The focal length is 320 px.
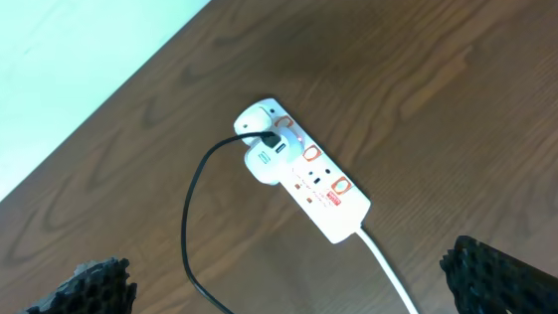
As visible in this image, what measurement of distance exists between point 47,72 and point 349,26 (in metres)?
0.431

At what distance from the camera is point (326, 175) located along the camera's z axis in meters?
0.391

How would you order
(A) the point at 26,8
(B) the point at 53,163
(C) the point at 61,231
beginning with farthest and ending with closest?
(B) the point at 53,163 → (C) the point at 61,231 → (A) the point at 26,8

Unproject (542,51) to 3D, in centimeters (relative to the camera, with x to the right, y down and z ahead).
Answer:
(31.2, -12.5, 38.1)

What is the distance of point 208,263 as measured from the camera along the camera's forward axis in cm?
43.4

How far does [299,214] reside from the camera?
0.415 meters

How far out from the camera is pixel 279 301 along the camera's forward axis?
1.309 feet

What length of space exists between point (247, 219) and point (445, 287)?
24.7 cm

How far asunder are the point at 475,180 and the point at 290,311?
10.54 inches

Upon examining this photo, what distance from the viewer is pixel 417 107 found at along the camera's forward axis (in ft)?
1.330

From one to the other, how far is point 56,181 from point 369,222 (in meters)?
0.508

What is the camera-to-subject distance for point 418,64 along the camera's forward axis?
16.41 inches

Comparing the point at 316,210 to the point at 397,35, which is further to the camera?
the point at 397,35

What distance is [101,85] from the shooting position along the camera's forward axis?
1.709 feet

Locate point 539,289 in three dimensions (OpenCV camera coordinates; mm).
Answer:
(53, 27, 65)

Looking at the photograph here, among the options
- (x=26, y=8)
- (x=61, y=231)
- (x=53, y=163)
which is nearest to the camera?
(x=26, y=8)

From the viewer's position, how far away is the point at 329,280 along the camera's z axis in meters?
0.389

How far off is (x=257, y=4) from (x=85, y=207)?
1.383ft

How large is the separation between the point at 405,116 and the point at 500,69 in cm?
12.4

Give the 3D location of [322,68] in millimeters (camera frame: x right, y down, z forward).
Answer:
(61, -124, 451)

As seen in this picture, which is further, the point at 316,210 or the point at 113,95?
the point at 113,95

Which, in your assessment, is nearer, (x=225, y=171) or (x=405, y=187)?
(x=405, y=187)

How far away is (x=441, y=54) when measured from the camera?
412 mm
